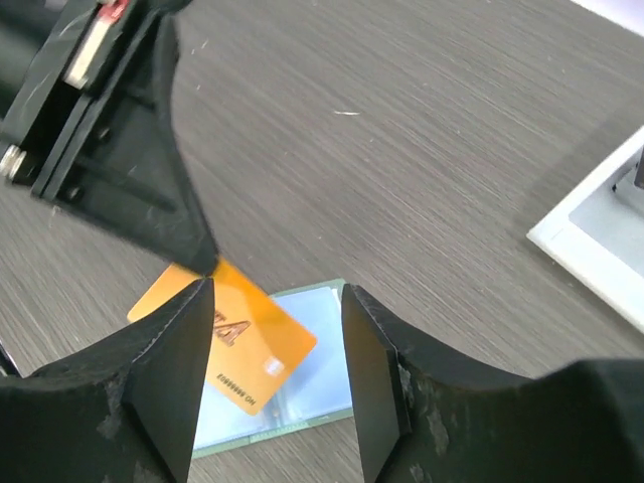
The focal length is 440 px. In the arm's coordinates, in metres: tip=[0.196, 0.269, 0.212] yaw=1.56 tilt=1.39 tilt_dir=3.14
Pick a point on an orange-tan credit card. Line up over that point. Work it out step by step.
Orange-tan credit card: at (263, 344)
Where the gripper would land: (285, 355)
Offset right in the picture ≈ -0.011 m
Offset up in the picture ≈ 0.005 m
Picture right, in the arm's axes = (cos(yaw), sin(yaw)) = (cos(1.56), sin(1.56)) = (0.011, 1.000)
Picture up, in the arm's axes = (-sin(yaw), cos(yaw)) = (-1.000, 0.011)
Move = offset right × picture right + offset up × picture up = -0.011 × (0.011, 1.000) + 0.005 × (-1.000, 0.011) = (-0.005, -0.011) m
Target = tip + move = (0.196, 0.269) + (-0.005, -0.011) = (0.191, 0.258) m
Length of the move = √((-0.005)² + (-0.011)²) = 0.012 m
Lined up already (within 0.02 m)? 0.012 < 0.02, so yes
